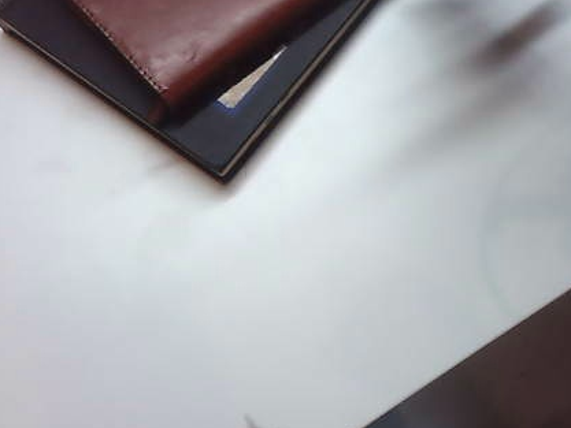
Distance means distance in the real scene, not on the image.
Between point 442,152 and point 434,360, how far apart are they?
0.446 feet

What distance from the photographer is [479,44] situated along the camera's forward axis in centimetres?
42.9

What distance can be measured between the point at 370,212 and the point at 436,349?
94mm

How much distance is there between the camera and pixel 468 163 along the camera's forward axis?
403mm

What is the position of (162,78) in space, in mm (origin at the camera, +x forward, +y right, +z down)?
(370, -70, -78)

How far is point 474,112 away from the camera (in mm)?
413

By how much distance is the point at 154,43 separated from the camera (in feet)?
1.229

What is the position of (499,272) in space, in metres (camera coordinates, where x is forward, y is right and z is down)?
(0.381, 0.135, 0.037)

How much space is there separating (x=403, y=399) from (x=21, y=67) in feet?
1.031

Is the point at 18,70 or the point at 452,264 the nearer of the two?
the point at 452,264

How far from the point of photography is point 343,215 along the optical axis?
0.391 metres

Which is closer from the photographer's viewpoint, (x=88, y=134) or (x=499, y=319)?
(x=499, y=319)

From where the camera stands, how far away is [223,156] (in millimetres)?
378

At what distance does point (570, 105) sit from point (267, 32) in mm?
214

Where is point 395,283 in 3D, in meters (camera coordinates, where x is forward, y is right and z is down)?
(0.379, 0.067, 0.043)

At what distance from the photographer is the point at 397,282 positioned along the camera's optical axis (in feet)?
1.243

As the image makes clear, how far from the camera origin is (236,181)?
0.397 metres

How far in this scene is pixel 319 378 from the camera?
36.2 centimetres

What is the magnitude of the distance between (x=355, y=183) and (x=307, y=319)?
9.2cm

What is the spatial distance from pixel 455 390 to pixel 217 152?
2.777 feet

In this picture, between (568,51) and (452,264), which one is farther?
(568,51)
